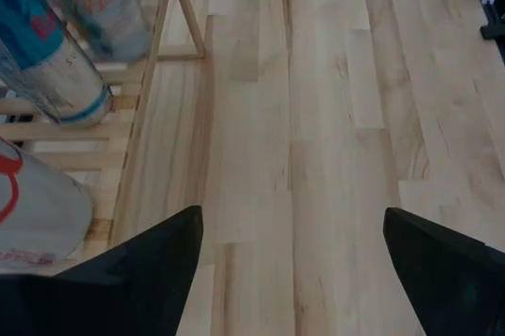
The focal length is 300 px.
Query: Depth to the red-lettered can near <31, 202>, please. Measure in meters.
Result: 0.153 m.
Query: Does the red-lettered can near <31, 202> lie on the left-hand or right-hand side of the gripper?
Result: Left.
